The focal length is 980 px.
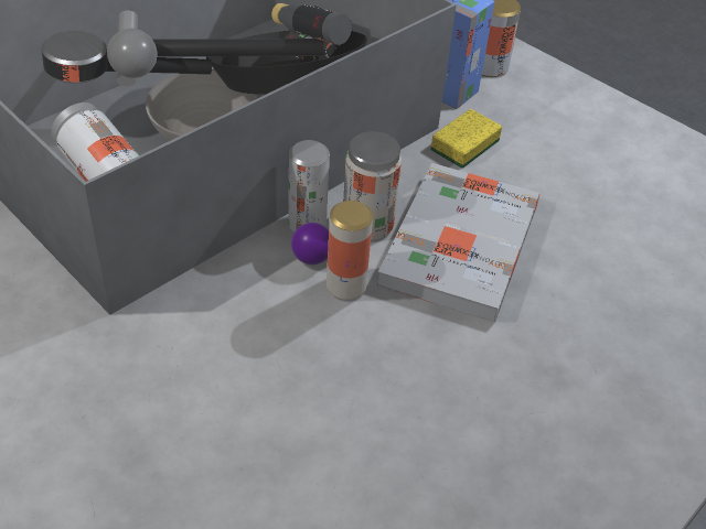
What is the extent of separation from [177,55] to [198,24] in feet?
0.75

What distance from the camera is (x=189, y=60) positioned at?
4.608 feet

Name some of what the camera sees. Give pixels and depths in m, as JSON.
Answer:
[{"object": "ball", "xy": [310, 244], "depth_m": 1.272}, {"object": "hammer", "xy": [223, 46], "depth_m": 1.388}, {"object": "book", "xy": [460, 241], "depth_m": 1.319}, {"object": "jar", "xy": [374, 177], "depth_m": 1.261}]

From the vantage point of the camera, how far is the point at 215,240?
51.08 inches

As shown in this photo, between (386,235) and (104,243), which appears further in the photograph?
(386,235)

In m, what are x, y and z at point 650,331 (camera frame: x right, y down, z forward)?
(0.385, 0.086, 1.263)

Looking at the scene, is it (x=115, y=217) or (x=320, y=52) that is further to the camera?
(x=320, y=52)

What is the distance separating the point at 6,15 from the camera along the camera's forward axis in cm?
134.4

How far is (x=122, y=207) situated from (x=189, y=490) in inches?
13.15

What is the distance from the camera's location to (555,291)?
4.273ft

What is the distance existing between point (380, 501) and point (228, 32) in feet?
3.00

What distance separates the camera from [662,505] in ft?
3.56

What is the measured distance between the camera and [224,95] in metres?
1.51

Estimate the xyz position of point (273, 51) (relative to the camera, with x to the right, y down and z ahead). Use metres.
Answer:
(-0.114, -0.306, 1.397)

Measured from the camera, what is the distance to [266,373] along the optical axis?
118.4cm

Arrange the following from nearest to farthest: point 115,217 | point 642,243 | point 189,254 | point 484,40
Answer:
point 115,217
point 189,254
point 642,243
point 484,40

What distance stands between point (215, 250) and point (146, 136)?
0.27 meters

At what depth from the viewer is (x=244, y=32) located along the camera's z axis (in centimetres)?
168.0
